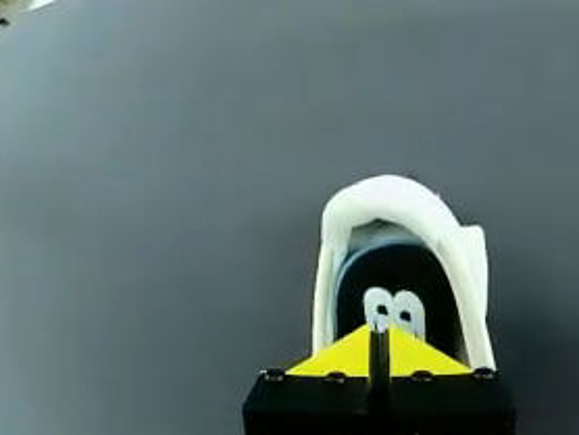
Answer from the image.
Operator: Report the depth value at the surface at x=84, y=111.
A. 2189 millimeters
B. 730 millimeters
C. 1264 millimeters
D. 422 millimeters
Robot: D
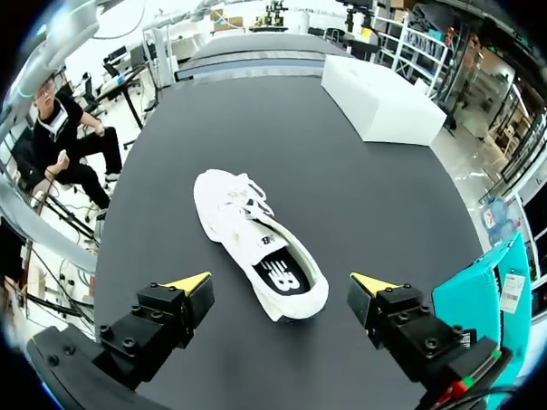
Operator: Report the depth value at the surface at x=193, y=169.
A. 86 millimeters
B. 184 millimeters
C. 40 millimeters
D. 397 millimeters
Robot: D
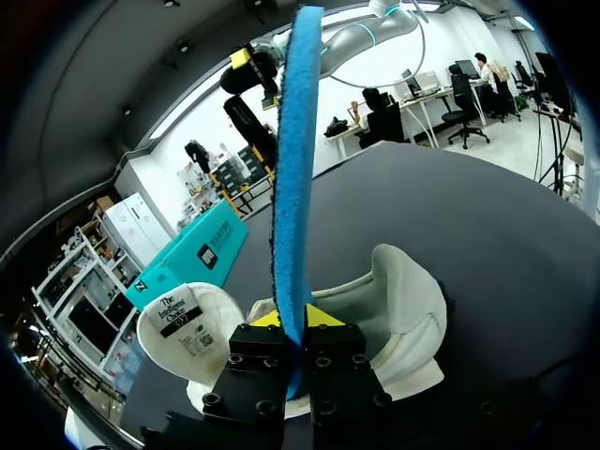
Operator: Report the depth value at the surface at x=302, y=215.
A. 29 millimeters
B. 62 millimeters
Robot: B
